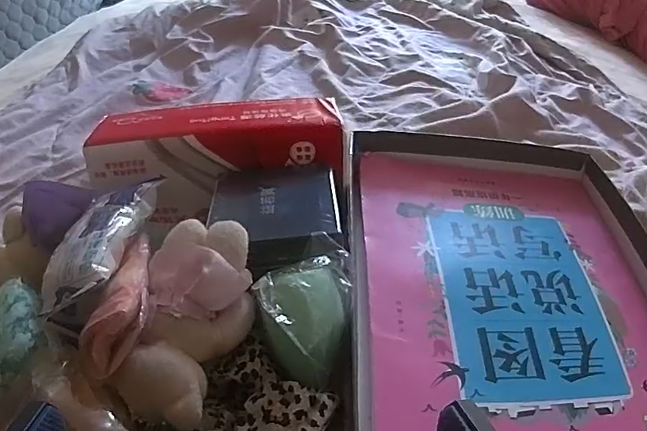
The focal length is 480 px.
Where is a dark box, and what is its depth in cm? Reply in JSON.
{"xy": [272, 207], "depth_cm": 26.6}
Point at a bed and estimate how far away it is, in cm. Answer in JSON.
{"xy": [419, 68], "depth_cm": 56.7}
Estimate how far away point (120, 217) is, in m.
0.26
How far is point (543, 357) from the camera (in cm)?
23.3
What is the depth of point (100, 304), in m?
0.21
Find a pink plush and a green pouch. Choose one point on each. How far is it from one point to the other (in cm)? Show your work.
Pink plush: pixel (199, 272), depth ~ 22.2 cm
Green pouch: pixel (311, 330), depth ~ 21.4 cm
Gap in the image plane ~ 5.8 cm
Depth gap = 22.2 - 21.4 = 0.8 cm
Distance = sqrt(gap in the image plane**2 + depth gap**2) = sqrt(5.8**2 + 0.8**2) = 5.9 cm
